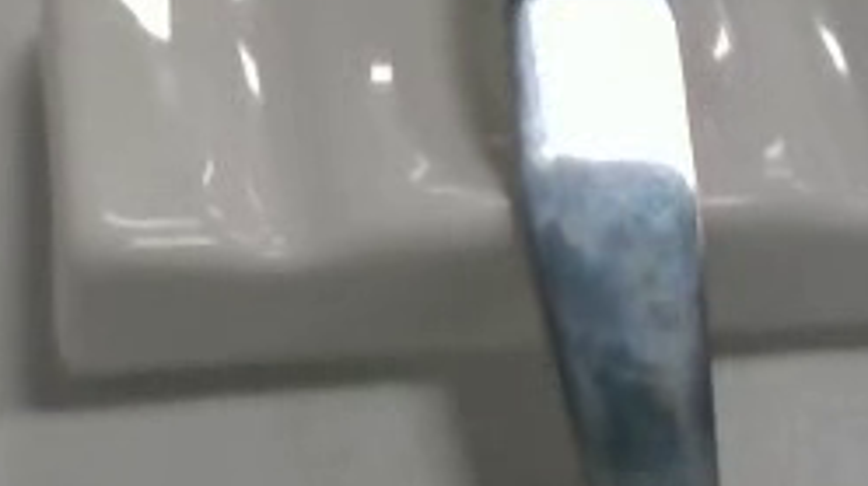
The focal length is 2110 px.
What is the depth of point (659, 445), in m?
0.207
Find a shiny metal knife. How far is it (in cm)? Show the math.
Position in the image: (607, 159)
Edge pixels: (552, 342), (702, 326)
Apparent size = sqrt((702 - 552)^2 + (342 - 326)^2) = 151 px
Actual size: about 1.5 cm
Distance = focal length * actual size / apparent size = 2110 * 1.5 / 151 = 21.0 cm
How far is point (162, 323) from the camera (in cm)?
21.4
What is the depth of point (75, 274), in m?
0.208
